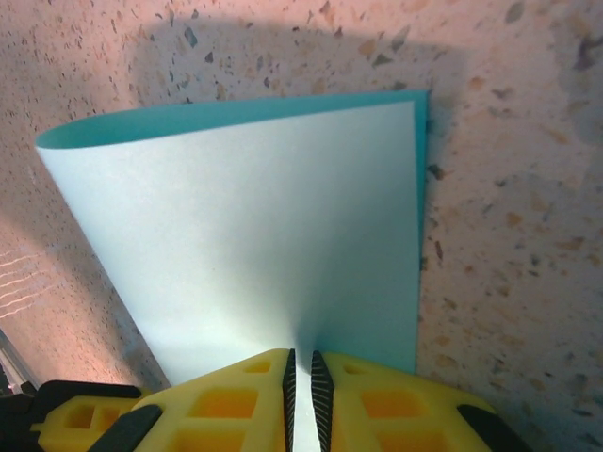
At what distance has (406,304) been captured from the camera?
70 millimetres

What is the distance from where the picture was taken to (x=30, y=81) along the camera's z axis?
15.6 cm

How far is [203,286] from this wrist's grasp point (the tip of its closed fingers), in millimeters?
34

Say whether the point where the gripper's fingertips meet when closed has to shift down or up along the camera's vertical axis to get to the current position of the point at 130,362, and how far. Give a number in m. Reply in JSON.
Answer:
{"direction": "down", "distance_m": 0.034}

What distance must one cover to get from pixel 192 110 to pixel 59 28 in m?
0.08

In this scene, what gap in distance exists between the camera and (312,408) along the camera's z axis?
0.327ft

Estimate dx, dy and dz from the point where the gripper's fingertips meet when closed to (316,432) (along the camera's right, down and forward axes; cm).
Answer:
(0.2, 2.2, 1.0)

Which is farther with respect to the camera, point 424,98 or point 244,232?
point 244,232

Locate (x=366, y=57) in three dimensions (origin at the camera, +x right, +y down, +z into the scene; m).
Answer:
(0.010, -0.028, 0.060)

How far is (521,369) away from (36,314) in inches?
14.67

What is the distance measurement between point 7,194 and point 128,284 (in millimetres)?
207

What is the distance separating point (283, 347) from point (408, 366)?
3.3cm

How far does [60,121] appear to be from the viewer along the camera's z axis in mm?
149

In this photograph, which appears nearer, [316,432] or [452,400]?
[452,400]

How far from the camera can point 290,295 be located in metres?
0.08

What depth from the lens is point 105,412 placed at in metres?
0.15

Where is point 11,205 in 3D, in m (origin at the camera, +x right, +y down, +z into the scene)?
(-0.198, -0.016, 0.248)

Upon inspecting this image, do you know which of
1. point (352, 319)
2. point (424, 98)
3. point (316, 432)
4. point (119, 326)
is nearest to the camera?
point (424, 98)

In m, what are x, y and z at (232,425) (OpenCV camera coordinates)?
(-0.011, 0.030, 0.057)

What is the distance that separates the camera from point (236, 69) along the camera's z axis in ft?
0.26

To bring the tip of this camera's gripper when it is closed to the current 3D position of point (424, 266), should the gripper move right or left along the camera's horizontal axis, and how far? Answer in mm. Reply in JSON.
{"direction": "right", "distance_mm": 20}

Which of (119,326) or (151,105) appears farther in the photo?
(119,326)

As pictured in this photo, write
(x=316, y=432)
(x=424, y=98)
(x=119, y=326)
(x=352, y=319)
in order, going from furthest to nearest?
(x=119, y=326)
(x=316, y=432)
(x=352, y=319)
(x=424, y=98)

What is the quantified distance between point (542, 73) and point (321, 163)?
34 millimetres

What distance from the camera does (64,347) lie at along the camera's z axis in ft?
0.93

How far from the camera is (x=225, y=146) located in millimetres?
72

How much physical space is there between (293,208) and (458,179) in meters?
0.03
